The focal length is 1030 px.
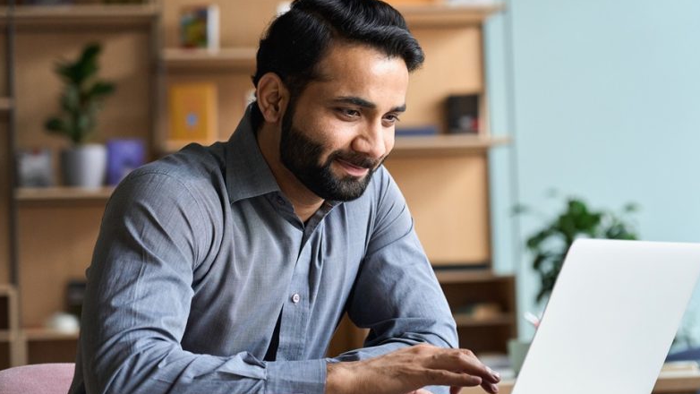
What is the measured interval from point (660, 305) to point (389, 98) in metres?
0.50

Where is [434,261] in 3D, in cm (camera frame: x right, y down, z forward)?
(38, 29, 463)

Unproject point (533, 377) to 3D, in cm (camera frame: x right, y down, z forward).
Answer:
(22, 22, 124)

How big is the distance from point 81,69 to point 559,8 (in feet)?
7.13

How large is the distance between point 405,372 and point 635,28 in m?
3.81

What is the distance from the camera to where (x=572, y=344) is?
1.27 m

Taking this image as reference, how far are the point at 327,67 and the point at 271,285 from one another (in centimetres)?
35

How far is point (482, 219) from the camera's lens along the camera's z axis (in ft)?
15.4

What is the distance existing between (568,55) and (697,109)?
630mm

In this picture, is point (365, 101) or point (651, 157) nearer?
point (365, 101)

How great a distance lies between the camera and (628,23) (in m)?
4.76

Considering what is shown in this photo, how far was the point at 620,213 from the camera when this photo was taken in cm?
466

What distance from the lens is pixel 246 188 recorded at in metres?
1.63

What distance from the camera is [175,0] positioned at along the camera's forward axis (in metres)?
4.58

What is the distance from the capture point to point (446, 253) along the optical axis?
4665 millimetres

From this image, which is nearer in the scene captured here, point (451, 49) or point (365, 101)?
point (365, 101)

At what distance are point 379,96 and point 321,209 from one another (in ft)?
0.89

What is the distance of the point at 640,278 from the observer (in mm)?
1302

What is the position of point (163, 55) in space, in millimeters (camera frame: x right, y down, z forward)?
(-791, -598, 4378)

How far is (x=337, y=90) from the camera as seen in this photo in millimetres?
1577

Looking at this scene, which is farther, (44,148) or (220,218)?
(44,148)
